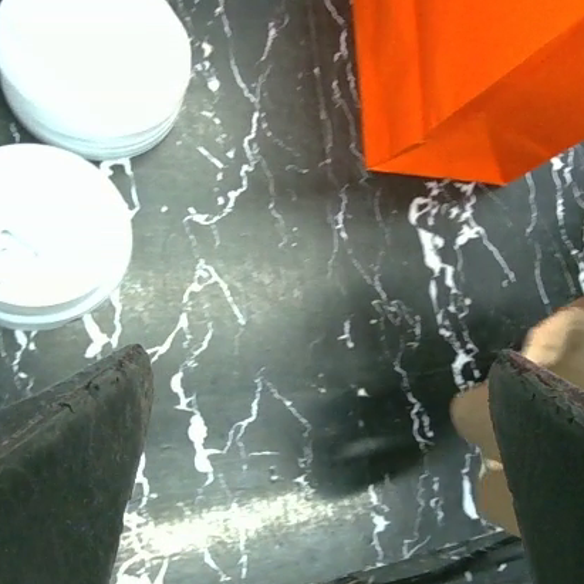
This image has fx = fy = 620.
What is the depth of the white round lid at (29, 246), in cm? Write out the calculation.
Physical size ~ 8.7 cm
Edge pixels: (29, 144), (29, 327)
Size in pixels = 327 - 144 = 183 px
Distance from the camera = focal length * physical size / size in pixels = 620 * 8.7 / 183 = 29.5 cm
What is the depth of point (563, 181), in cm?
46.0
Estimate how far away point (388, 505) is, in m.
0.35
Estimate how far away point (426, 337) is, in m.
0.38
